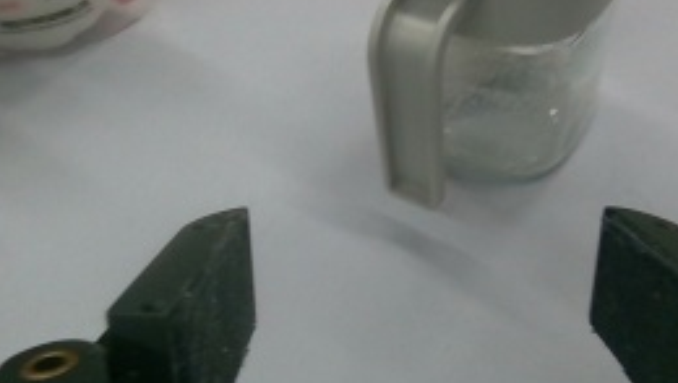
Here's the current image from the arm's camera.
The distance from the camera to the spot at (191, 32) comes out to 33.7 cm.
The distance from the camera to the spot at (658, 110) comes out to 23.1 cm.
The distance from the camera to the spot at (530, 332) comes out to 18.3 cm.
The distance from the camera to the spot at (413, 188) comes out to 19.7 cm.
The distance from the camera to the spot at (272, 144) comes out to 26.6 cm.
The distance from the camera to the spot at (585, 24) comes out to 16.6 cm.
